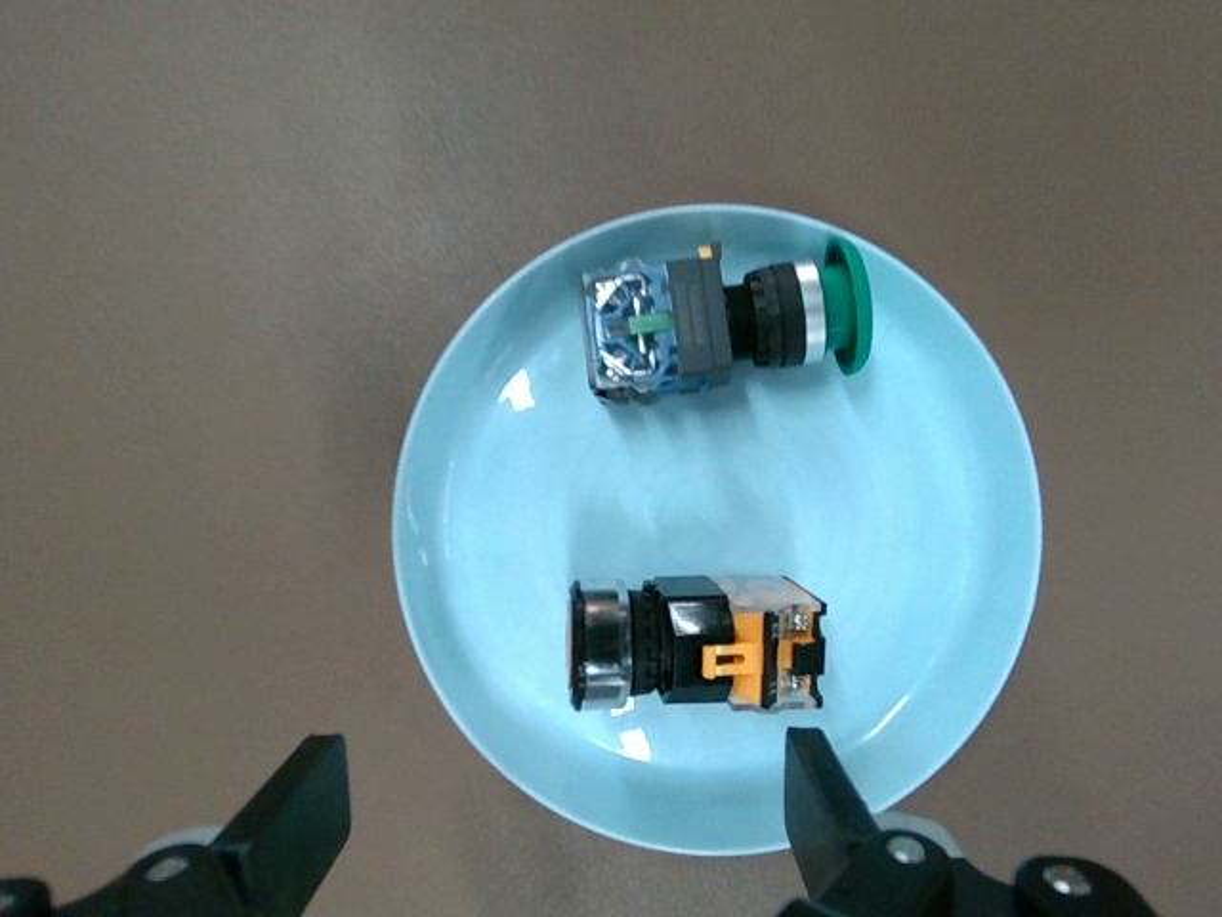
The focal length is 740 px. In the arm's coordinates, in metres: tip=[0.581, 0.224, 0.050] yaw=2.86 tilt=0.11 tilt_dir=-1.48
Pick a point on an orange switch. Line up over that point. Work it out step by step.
Orange switch: pixel (697, 648)
Going straight down, the gripper lands at: (580, 711)
Gap right in the picture: about 0.031 m
Gap up in the picture: about 0.016 m
Picture right, in the arm's axes = (cos(yaw), sin(yaw)) = (cos(2.86), sin(2.86)) = (-0.961, 0.278)
Picture up, in the arm's axes = (-sin(yaw), cos(yaw)) = (-0.278, -0.961)
Move = gap right * picture right + gap up * picture up = 0.031 * (-0.961, 0.278) + 0.016 * (-0.278, -0.961) = (-0.034, -0.007) m
Target = tip + move = (0.581, 0.224) + (-0.034, -0.007) = (0.547, 0.217) m
Distance to move = sqrt((-0.034)^2 + (-0.007)^2) = 0.035 m
Lined up before moving (within 0.02 m)? 0.035 >= 0.02, so no
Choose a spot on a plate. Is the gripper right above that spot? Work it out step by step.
Plate: pixel (726, 488)
Going straight down, the gripper lands at: (580, 711)
Gap right in the picture: about 0.042 m
Gap up in the picture: about 0.057 m
Picture right, in the arm's axes = (cos(yaw), sin(yaw)) = (cos(2.86), sin(2.86)) = (-0.961, 0.278)
Picture up, in the arm's axes = (-sin(yaw), cos(yaw)) = (-0.278, -0.961)
Move = gap right * picture right + gap up * picture up = 0.042 * (-0.961, 0.278) + 0.057 * (-0.278, -0.961) = (-0.056, -0.043) m
Target = tip + move = (0.581, 0.224) + (-0.056, -0.043) = (0.525, 0.181) m
Distance to move = sqrt((-0.056)^2 + (-0.043)^2) = 0.071 m
Lined up (within 0.02 m)? 0.071 >= 0.02, so no
